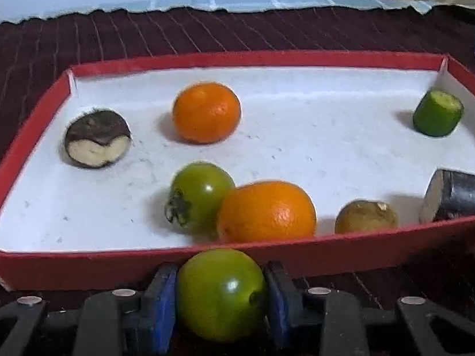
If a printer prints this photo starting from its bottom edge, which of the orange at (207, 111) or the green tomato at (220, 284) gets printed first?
the green tomato

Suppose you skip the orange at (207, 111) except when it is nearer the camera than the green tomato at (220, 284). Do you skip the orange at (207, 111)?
yes

